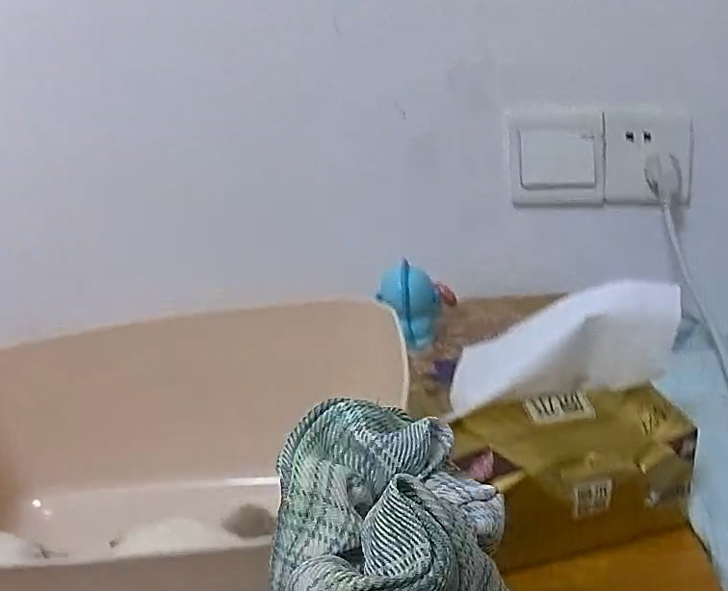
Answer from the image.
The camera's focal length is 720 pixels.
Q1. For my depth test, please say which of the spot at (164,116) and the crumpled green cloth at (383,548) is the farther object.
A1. The spot at (164,116)

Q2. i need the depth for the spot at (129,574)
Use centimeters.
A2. About 21.3 centimetres

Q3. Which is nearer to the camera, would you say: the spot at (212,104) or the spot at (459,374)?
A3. The spot at (459,374)

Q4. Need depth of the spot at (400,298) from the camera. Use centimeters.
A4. About 56.4 centimetres

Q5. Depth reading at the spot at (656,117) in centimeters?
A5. About 59.9 centimetres

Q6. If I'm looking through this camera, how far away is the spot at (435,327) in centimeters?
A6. About 59.6 centimetres

